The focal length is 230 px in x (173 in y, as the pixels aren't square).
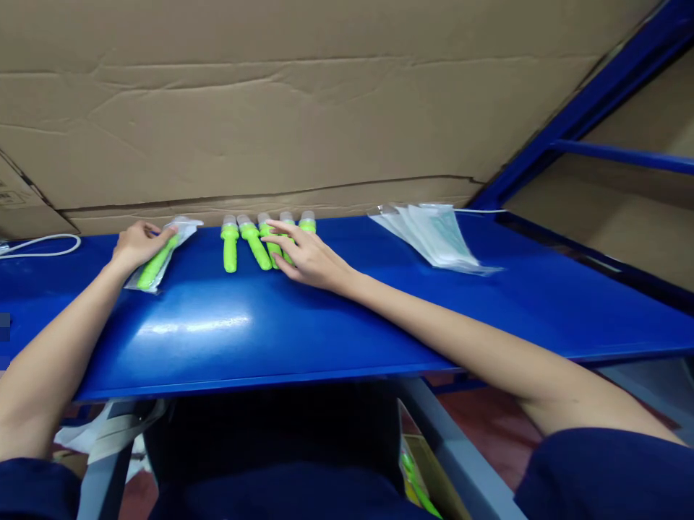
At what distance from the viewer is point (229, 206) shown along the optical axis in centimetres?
42.7

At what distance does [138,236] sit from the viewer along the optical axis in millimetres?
256

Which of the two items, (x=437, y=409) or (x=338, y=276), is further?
(x=437, y=409)

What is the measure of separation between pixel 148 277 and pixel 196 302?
94mm

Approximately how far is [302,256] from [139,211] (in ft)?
1.215

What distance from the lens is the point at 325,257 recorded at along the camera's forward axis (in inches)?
12.22

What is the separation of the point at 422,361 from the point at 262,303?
20.1 cm

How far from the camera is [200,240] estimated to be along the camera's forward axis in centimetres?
37.1

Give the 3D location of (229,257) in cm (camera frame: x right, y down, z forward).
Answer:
(-18.4, -0.5, 35.2)

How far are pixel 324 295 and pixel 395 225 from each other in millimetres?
277

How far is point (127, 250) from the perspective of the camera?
0.232 metres

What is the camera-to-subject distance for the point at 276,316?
30.7 cm

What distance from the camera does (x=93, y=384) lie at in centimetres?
16.2

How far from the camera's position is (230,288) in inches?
12.65

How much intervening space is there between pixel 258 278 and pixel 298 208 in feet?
0.796

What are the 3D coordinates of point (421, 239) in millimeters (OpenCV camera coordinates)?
(120, -49, 516)

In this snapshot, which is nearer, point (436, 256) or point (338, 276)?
point (338, 276)

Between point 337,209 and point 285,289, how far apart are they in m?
0.298

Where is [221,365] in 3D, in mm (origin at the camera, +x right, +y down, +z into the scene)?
(-132, 162, 231)

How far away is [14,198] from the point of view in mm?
202
